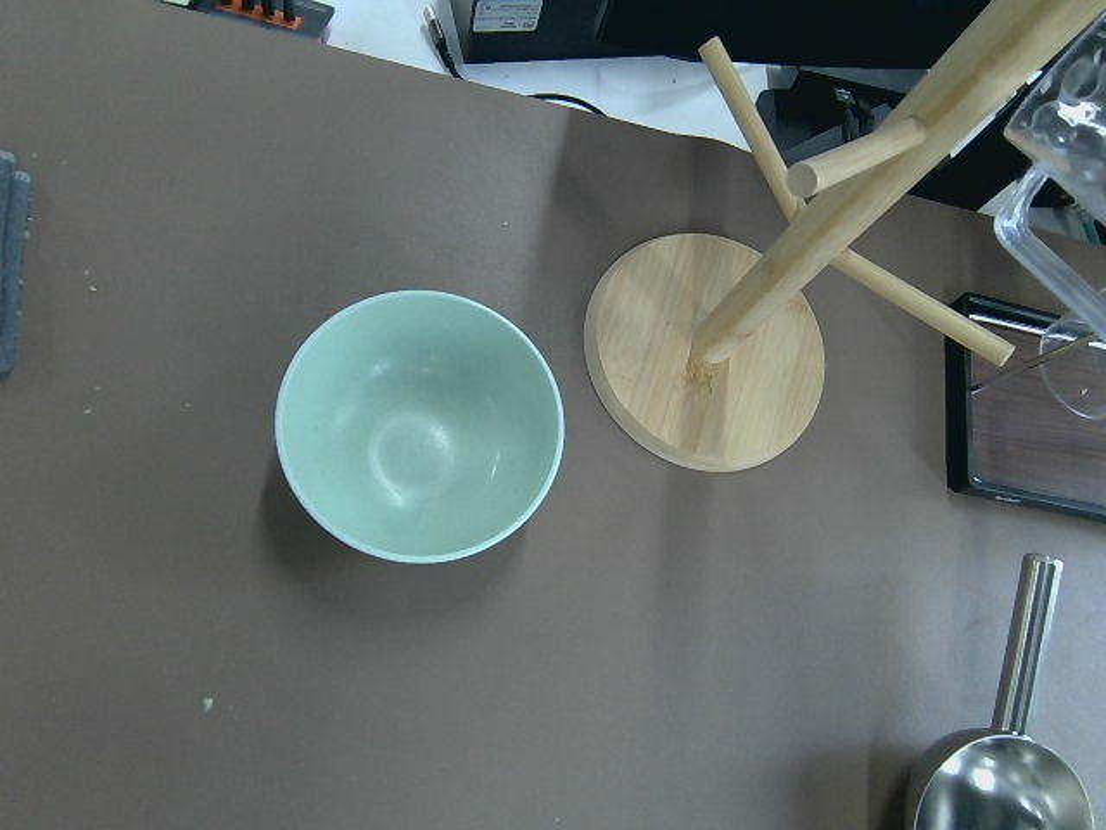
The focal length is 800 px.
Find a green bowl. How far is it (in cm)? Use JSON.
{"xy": [420, 415], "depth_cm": 42.0}
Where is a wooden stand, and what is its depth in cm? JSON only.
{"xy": [704, 353], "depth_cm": 45.8}
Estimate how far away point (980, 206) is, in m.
0.580
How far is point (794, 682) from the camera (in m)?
0.431
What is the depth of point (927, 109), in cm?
26.4
